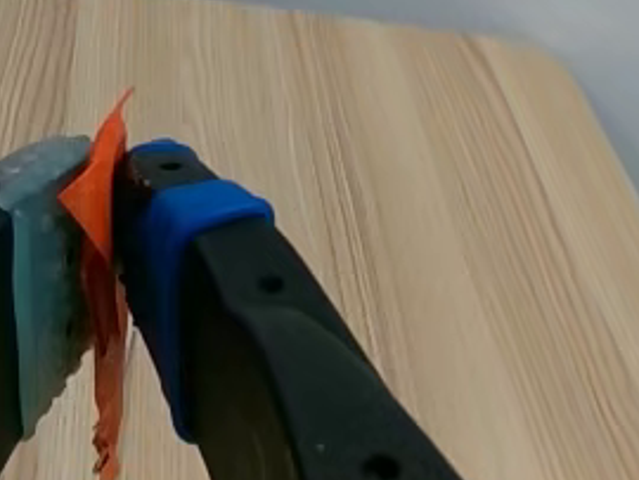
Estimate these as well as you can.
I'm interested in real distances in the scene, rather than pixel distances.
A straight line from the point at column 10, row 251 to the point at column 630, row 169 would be 758 millimeters long.
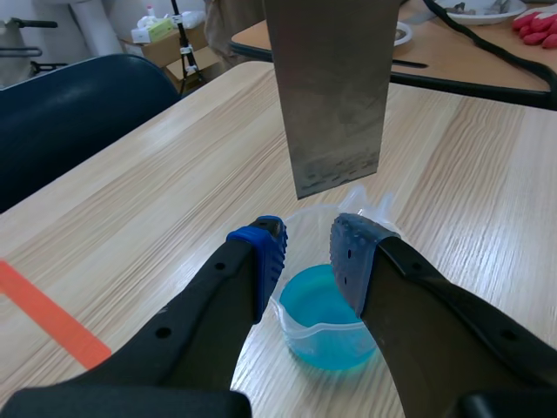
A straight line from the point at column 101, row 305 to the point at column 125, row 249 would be 62 millimeters long.
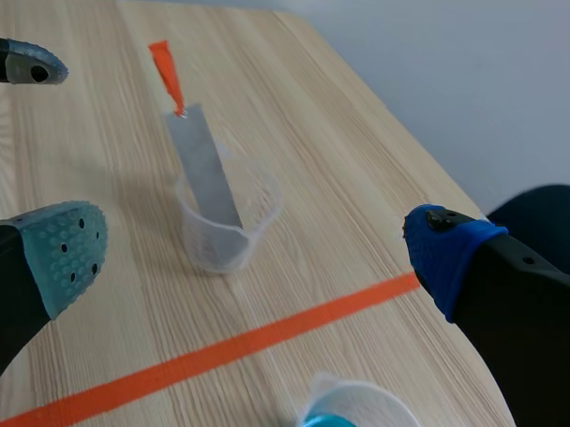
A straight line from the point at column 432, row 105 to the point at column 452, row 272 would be 938 millimeters long.
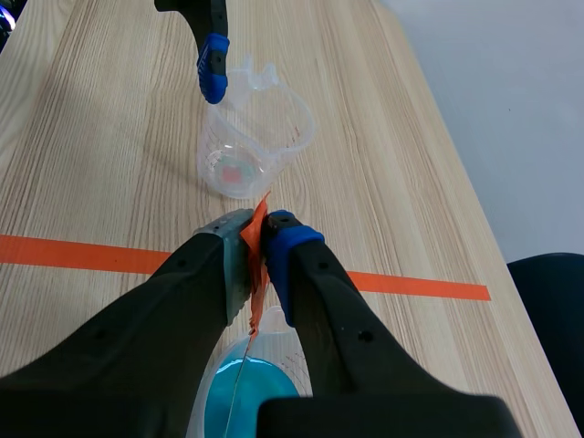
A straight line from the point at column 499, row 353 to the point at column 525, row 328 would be 72 millimeters long.
